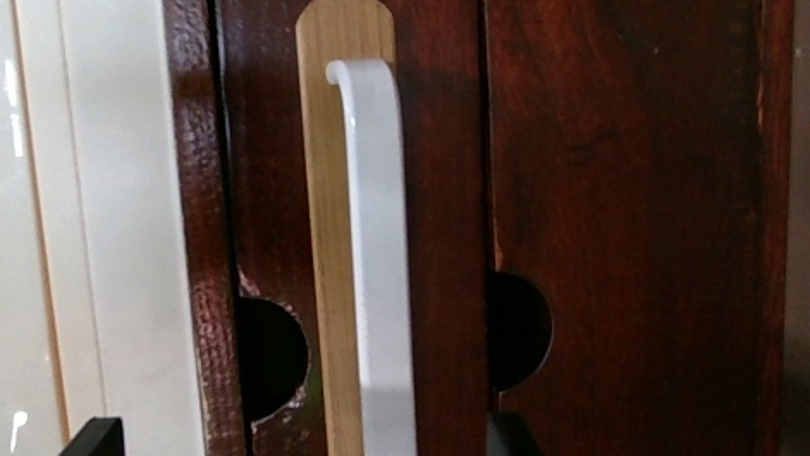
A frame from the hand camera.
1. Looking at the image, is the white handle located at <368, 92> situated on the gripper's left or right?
Looks like right.
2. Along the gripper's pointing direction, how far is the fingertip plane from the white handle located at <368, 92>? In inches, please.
Close to 0.7 inches.
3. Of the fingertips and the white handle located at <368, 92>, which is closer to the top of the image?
The white handle located at <368, 92> is nearer the top of the image than the fingertips.
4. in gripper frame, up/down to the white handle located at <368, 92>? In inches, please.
Moving 2.9 inches up aligns it.
